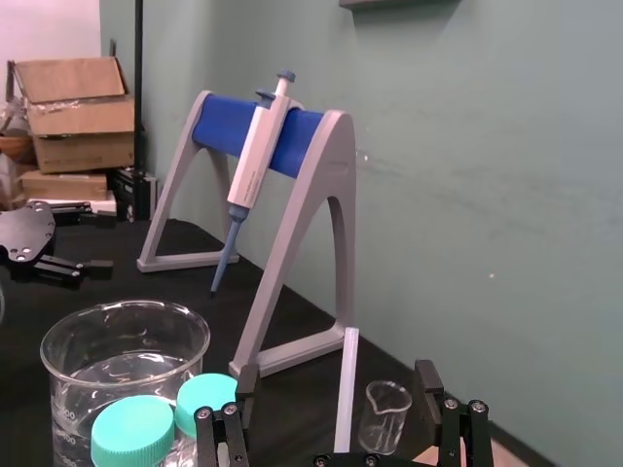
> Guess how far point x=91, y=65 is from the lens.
1.56 m
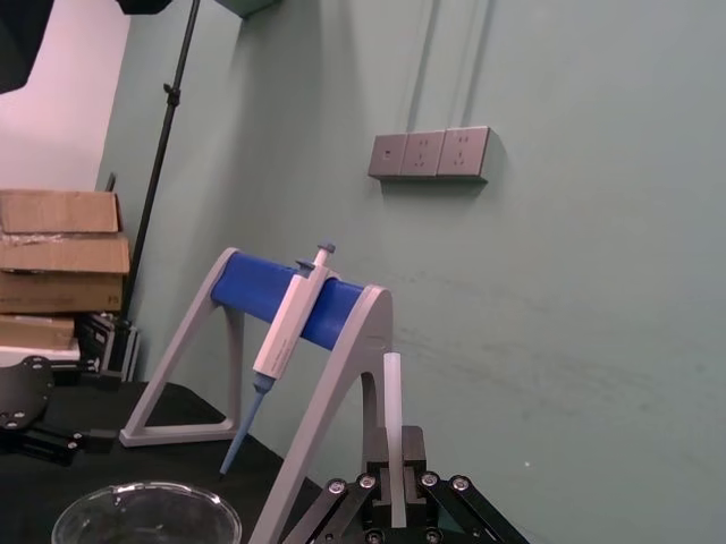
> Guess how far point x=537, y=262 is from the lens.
0.70 m
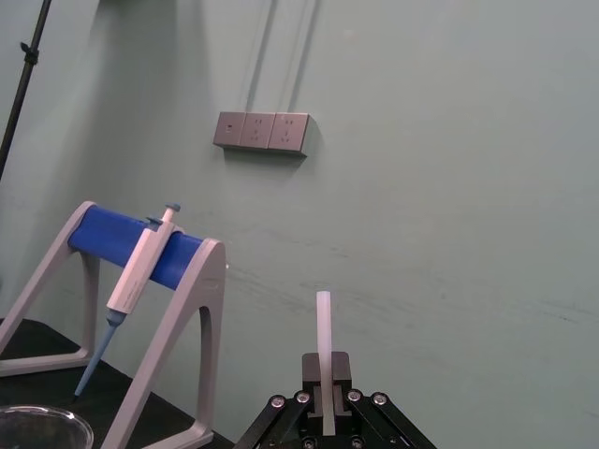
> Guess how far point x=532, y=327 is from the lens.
0.59 m
